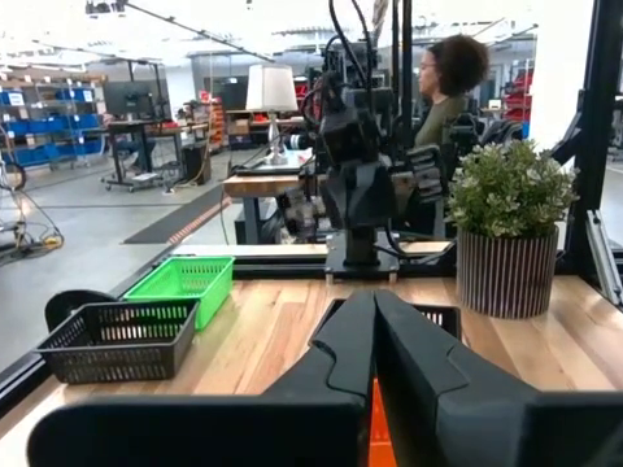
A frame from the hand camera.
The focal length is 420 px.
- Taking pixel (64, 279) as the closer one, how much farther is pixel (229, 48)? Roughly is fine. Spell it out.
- One thousand seven hundred twenty-four millimetres.
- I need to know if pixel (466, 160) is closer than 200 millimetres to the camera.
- No.
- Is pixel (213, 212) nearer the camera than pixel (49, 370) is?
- No.
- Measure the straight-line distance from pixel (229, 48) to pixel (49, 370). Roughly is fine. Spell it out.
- Four thousand seven hundred twenty-four millimetres.
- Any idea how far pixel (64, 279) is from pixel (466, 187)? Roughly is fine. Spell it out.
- Three thousand sixty-six millimetres.
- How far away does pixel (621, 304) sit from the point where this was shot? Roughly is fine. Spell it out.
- Five hundred sixty-four millimetres.
